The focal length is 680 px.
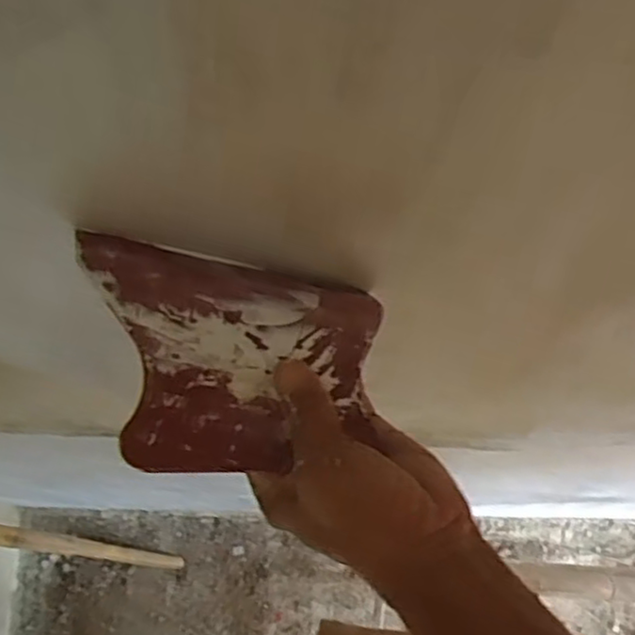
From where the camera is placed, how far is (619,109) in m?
0.250

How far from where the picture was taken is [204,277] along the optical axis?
0.361 meters

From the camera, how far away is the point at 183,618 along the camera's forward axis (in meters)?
2.561

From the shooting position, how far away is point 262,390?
33.9 cm

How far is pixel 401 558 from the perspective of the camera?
0.959 ft

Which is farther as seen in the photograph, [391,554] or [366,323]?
[366,323]

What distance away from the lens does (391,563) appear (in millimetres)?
291

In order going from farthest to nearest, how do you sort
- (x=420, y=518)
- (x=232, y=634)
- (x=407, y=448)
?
(x=232, y=634), (x=407, y=448), (x=420, y=518)

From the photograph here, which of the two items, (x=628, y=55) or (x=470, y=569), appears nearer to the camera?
(x=628, y=55)

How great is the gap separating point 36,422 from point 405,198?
2.323 feet

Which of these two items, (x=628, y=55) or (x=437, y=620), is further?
(x=437, y=620)

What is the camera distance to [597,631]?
244.0 centimetres

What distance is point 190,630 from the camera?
2.540 metres

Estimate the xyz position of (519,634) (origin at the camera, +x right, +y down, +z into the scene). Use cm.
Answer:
(8.6, 13.5, 27.3)

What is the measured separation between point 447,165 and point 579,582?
4.017 ft

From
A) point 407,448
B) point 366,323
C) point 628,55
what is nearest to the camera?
point 628,55

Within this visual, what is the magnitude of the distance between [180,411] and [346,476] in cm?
8.4

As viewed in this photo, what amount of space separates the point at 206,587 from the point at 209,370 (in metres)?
2.559

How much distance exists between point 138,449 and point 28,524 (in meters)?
2.466

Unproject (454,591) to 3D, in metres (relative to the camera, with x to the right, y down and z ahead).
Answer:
(0.060, 0.120, 0.285)

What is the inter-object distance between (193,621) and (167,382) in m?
2.558

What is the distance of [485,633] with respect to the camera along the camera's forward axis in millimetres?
273

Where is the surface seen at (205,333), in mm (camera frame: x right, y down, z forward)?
(-55, 9, 336)
